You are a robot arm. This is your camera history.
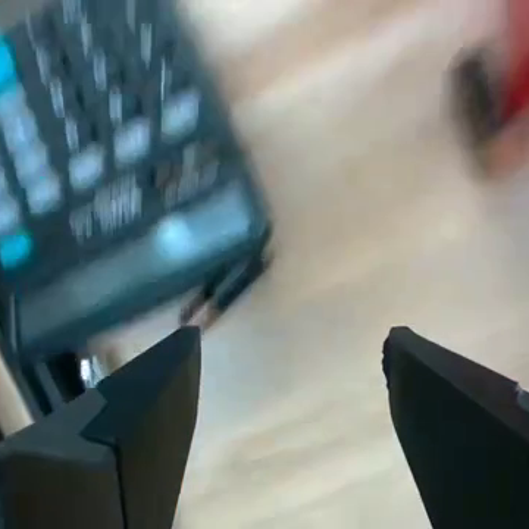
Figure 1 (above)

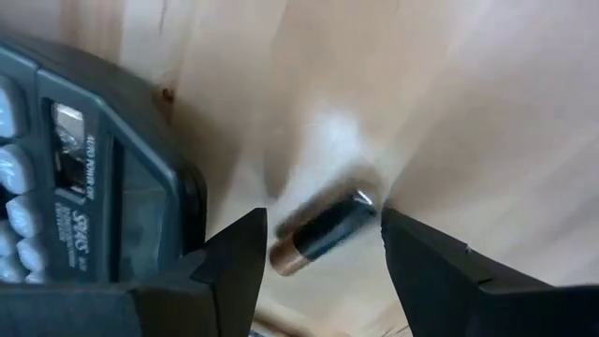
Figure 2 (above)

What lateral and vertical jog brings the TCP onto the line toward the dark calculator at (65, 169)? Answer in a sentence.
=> Shift it 77 mm to the left and 27 mm up.
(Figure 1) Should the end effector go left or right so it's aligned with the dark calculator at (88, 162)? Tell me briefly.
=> Hmm, left.
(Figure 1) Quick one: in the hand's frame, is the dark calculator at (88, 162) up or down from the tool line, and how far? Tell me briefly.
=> About 32 mm up.
